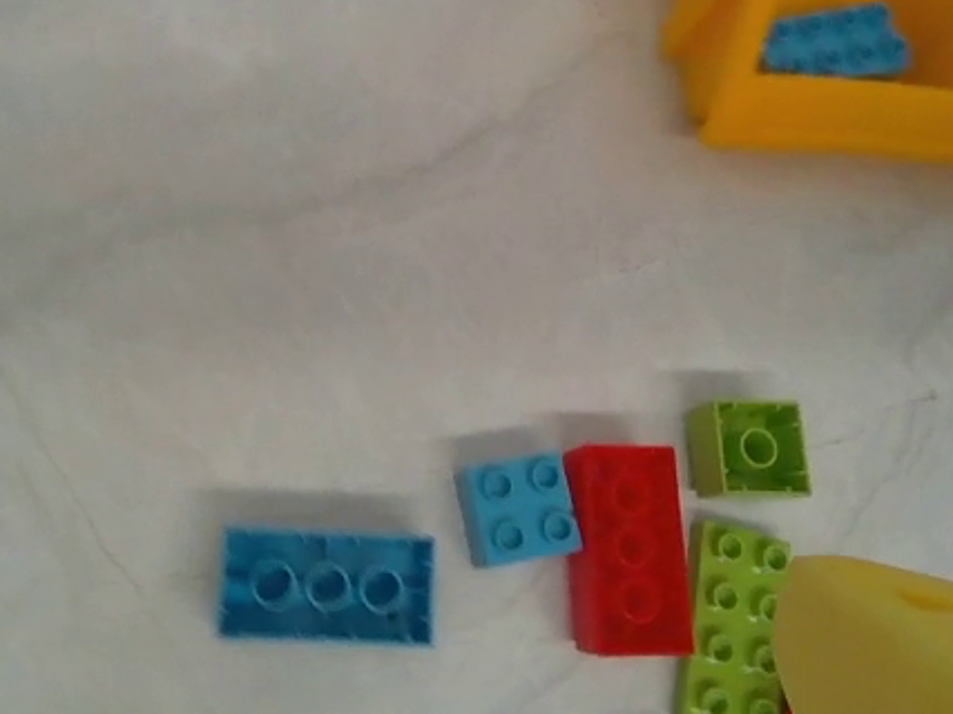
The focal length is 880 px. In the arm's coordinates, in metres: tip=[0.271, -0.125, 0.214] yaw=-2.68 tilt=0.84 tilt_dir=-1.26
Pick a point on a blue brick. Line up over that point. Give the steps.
Blue brick: at (297, 583)
Spot straight below the gripper: (275, 614)
Offset right in the picture ≈ 0.007 m
Offset up in the picture ≈ 0.009 m
Picture right, in the arm's axes = (cos(yaw), sin(yaw)) = (cos(-2.68), sin(-2.68)) = (-0.895, -0.445)
Picture up, in the arm's axes = (-sin(yaw), cos(yaw)) = (0.445, -0.895)
Move = offset right × picture right + offset up × picture up = 0.007 × (-0.895, -0.445) + 0.009 × (0.445, -0.895) = (-0.002, -0.011) m
Goal = tip + move = (0.271, -0.125) + (-0.002, -0.011) = (0.269, -0.136) m
Length of the move = √((-0.002)² + (-0.011)²) = 0.011 m
Lined up before moving (within 0.02 m)? 0.011 < 0.02, so yes
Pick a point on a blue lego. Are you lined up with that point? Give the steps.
Blue lego: at (514, 503)
Spot straight below the gripper: (275, 614)
Offset right in the picture ≈ 0.075 m
Offset up in the picture ≈ 0.033 m
Picture right, in the arm's axes = (cos(yaw), sin(yaw)) = (cos(-2.68), sin(-2.68)) = (-0.895, -0.445)
Picture up, in the arm's axes = (-sin(yaw), cos(yaw)) = (0.445, -0.895)
Move = offset right × picture right + offset up × picture up = 0.075 × (-0.895, -0.445) + 0.033 × (0.445, -0.895) = (-0.052, -0.063) m
Goal = tip + move = (0.271, -0.125) + (-0.052, -0.063) = (0.219, -0.188) m
Length of the move = √((-0.052)² + (-0.063)²) = 0.082 m
Lined up (within 0.02 m)? 0.082 ≥ 0.02, so no
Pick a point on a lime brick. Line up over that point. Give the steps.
Lime brick: at (744, 442)
Spot straight below the gripper: (275, 614)
Offset right in the picture ≈ 0.160 m
Offset up in the picture ≈ 0.054 m
Picture right, in the arm's axes = (cos(yaw), sin(yaw)) = (cos(-2.68), sin(-2.68)) = (-0.895, -0.445)
Picture up, in the arm's axes = (-sin(yaw), cos(yaw)) = (0.445, -0.895)
Move = offset right × picture right + offset up × picture up = 0.160 × (-0.895, -0.445) + 0.054 × (0.445, -0.895) = (-0.119, -0.120) m
Goal = tip + move = (0.271, -0.125) + (-0.119, -0.120) = (0.152, -0.245) m
Length of the move = √((-0.119)² + (-0.120)²) = 0.169 m
Lined up before moving (within 0.02 m)? 0.169 ≥ 0.02, so no
